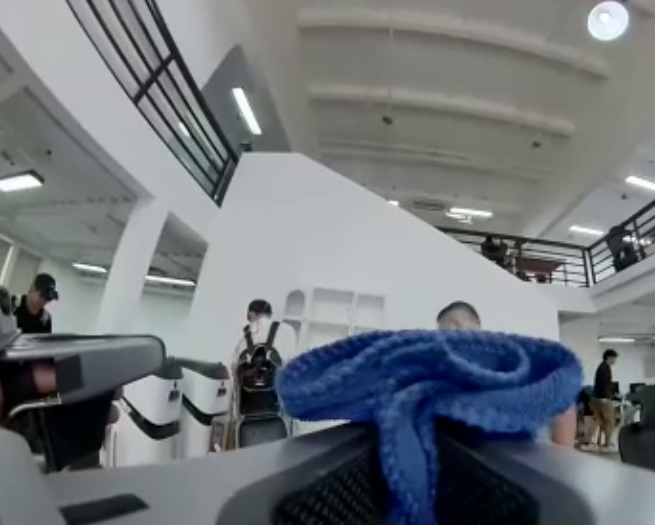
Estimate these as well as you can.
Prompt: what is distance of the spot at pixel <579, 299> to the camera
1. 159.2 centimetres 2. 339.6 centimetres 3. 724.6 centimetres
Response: 2

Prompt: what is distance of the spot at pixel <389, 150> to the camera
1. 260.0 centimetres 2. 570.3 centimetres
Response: 2

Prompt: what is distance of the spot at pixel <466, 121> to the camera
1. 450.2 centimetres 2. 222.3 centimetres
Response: 1

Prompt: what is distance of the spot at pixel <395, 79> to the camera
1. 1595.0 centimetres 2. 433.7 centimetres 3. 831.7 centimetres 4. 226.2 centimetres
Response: 2

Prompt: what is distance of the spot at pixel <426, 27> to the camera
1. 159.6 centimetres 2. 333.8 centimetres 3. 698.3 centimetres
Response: 2

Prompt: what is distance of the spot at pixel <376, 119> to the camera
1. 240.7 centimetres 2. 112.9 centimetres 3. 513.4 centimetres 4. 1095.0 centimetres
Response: 3

